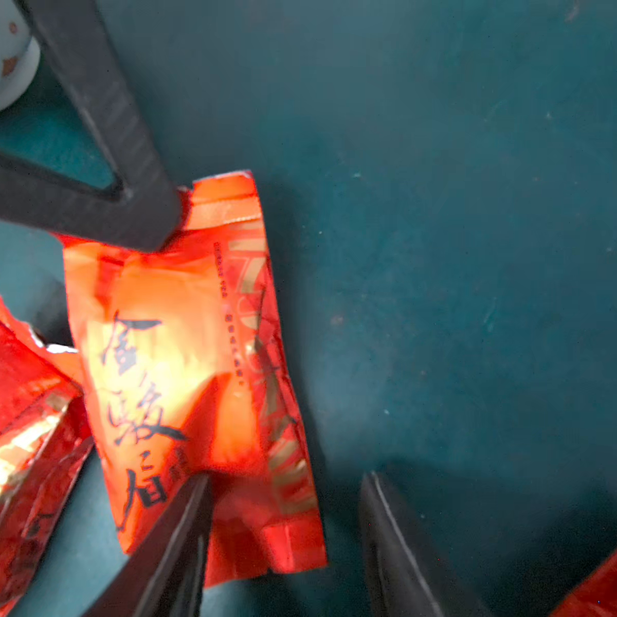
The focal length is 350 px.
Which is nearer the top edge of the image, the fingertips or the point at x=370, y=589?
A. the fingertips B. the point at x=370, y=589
A.
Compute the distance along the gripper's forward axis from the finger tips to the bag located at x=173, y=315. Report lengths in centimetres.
1.5 centimetres
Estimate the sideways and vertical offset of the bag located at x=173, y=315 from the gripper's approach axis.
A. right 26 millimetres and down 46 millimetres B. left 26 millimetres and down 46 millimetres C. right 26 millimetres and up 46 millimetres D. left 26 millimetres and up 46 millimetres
D.
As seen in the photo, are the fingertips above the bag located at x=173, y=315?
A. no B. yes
A.
